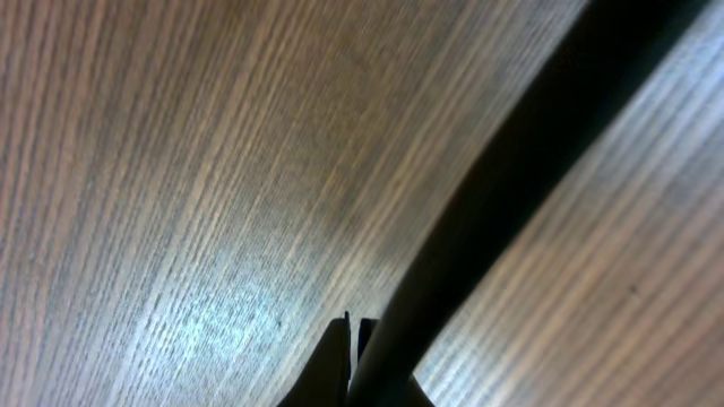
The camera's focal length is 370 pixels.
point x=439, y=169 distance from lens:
4.1 in.
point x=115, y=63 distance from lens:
4.0 in.
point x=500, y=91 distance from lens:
3.9 in.
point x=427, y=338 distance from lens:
4.8 in.
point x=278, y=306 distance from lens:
4.8 in.
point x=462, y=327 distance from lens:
4.7 in.
